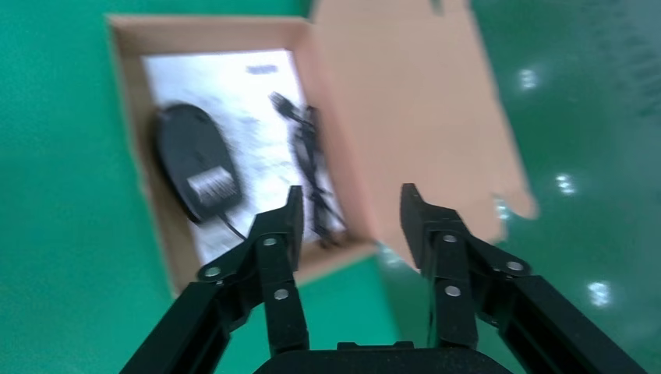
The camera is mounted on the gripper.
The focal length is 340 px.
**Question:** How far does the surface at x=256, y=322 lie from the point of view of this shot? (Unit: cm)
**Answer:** The surface at x=256, y=322 sits about 32.8 cm away.

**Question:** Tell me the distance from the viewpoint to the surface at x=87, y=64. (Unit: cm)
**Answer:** Roughly 30.5 cm.

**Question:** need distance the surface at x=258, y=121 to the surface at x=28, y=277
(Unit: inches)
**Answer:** 9.4 in

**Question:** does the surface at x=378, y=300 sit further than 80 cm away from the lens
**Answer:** No.

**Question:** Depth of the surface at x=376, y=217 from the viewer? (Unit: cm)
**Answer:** Looks like 35.8 cm.

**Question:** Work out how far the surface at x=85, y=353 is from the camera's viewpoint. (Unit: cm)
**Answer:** 26.3 cm.

